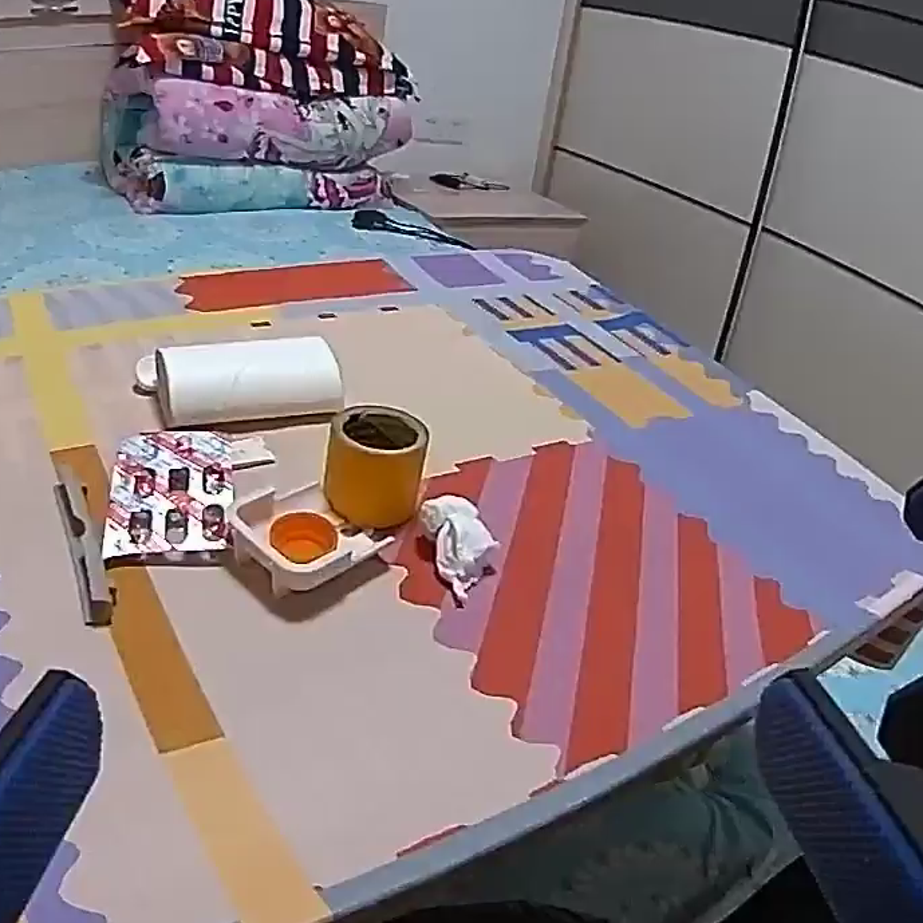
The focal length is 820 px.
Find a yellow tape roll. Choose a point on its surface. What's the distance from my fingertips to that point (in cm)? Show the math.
Where the fingertips would meet: at (430, 668), depth ≈ 13.1 cm
Yellow tape roll: at (378, 464), depth ≈ 37.4 cm
Forward = object depth - fingertip depth = 37.4 - 13.1 = 24.3 cm
Right of the fingertips ≈ -2.4 cm
Down from the fingertips ≈ -3.0 cm
Straight-line distance = √(forward² + right² + down²) = √(24.3² + (-2.4)² + (-3.0)²) = 24.6 cm
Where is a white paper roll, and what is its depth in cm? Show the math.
Position in the image: (248, 377)
Opposite edges: (152, 394), (342, 378)
Size in pixels = √((342 - 152)² + (394 - 378)²) = 191 px
Physical size ≈ 10.6 cm
Depth = focal length · physical size / size in pixels = 820 · 10.6 / 191 = 45.5 cm
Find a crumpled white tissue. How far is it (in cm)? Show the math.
Position in the image: (458, 540)
Opposite edges: (431, 498), (480, 579)
Size in pixels = √((480 - 431)² + (579 - 498)²) = 95 px
Physical size ≈ 4.4 cm
Depth = focal length · physical size / size in pixels = 820 · 4.4 / 95 = 38.0 cm
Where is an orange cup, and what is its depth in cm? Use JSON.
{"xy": [304, 553], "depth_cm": 35.9}
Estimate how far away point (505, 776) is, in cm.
28.1
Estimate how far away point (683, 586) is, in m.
0.390
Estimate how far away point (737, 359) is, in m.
2.108
